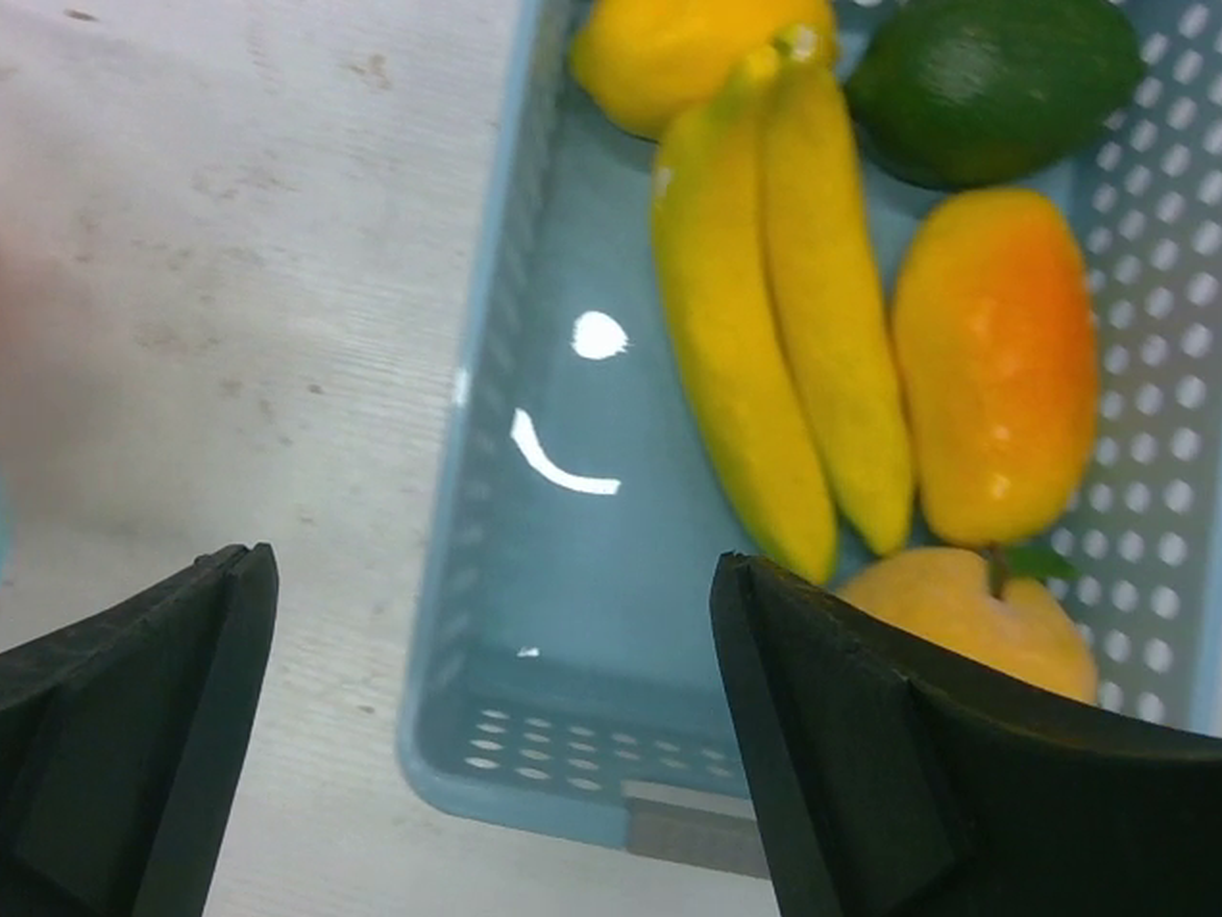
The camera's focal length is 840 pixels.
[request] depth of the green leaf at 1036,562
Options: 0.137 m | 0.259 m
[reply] 0.259 m
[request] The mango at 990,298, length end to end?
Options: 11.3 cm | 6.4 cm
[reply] 11.3 cm
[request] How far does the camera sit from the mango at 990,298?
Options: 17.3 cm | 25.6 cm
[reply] 25.6 cm
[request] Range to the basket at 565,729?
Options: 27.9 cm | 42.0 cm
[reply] 27.9 cm
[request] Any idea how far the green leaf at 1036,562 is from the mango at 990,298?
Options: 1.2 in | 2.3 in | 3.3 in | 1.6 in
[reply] 3.3 in
